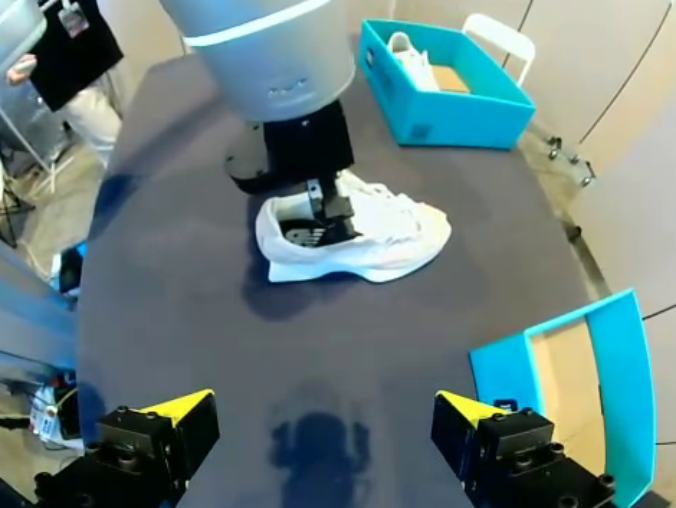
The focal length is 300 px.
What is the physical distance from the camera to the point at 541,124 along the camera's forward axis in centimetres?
186.8

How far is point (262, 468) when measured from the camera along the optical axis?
0.319 m

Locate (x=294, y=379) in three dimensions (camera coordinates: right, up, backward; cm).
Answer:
(-5.9, -16.7, -37.9)

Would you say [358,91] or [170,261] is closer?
[170,261]

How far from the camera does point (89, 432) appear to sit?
299mm

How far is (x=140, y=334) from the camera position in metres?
0.384

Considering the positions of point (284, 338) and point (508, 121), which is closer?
point (284, 338)

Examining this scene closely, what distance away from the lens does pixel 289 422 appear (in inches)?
13.86

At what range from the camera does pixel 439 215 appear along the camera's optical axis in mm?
436

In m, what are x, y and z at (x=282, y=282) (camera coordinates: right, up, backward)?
(-0.081, -0.042, -0.437)

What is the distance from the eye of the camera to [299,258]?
1.231 ft

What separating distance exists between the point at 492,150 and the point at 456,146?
100 millimetres

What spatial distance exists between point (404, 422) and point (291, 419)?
0.511ft

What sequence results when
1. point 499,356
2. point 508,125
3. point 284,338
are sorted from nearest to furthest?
point 499,356 → point 284,338 → point 508,125

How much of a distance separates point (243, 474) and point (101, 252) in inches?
17.93

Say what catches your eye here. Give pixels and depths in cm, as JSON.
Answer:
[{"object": "shoe", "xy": [378, 241], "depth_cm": 38.1}]

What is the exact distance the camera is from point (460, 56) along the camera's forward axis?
0.690 metres

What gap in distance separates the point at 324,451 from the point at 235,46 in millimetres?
427
